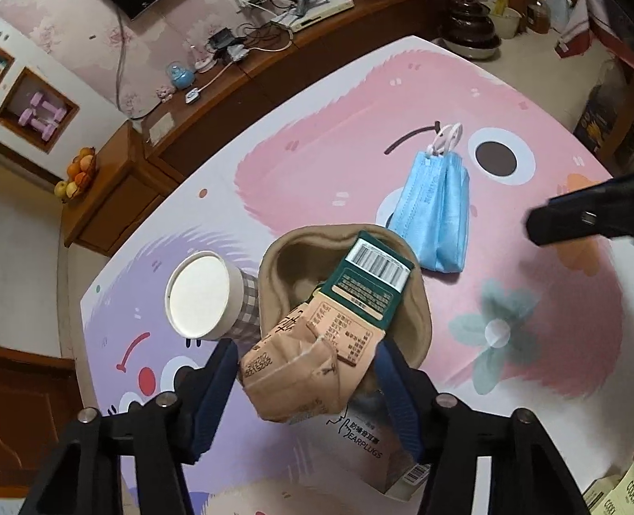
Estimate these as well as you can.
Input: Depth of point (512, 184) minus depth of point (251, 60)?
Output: -747 mm
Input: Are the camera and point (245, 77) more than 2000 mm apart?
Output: no
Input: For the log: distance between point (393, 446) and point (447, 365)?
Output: 67 mm
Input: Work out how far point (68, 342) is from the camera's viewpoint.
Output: 1362 mm
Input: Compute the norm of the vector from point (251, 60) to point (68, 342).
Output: 2062 mm
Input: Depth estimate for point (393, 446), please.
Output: 146 mm
